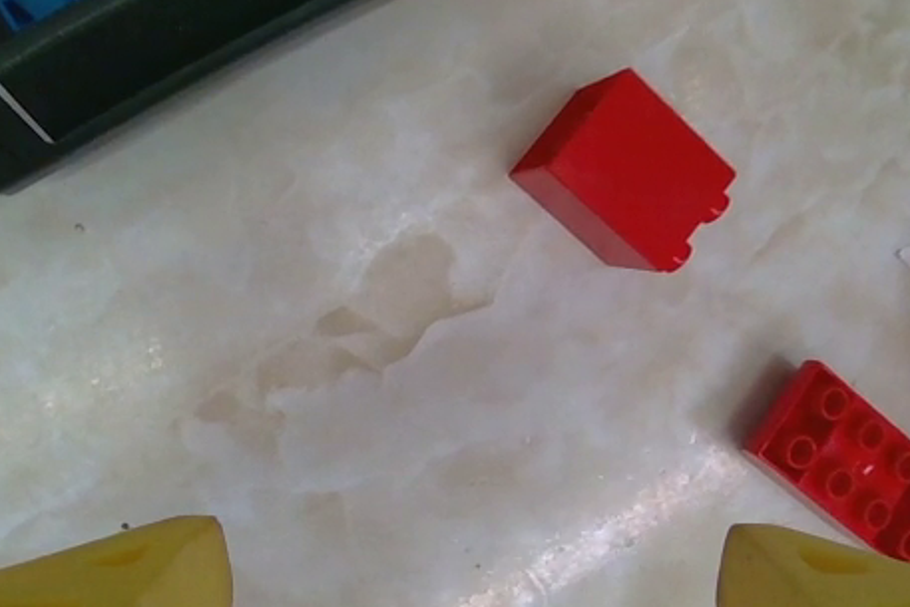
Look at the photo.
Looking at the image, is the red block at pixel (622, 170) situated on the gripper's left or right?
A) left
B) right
B
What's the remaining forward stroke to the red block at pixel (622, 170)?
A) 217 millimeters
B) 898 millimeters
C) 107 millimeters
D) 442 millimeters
C
